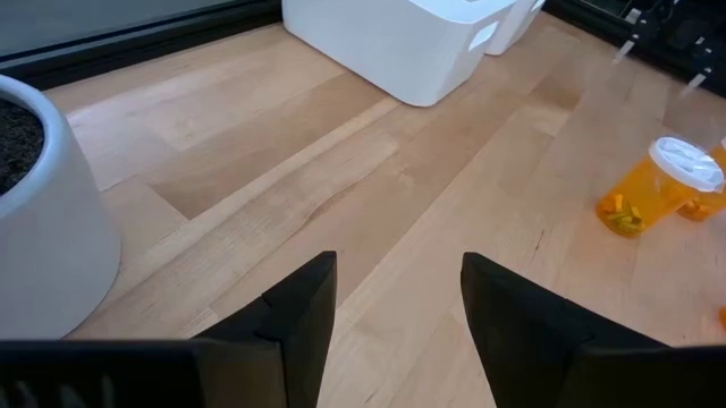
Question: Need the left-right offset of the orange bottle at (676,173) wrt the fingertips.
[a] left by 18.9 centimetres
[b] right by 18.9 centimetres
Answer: [b]

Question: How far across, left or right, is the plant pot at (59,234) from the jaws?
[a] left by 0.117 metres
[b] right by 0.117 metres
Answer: [a]

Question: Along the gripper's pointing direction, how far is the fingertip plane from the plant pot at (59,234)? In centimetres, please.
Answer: 1.8 centimetres.

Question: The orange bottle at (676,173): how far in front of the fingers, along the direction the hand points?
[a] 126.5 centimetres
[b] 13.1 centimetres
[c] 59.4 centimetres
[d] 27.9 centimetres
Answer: [b]

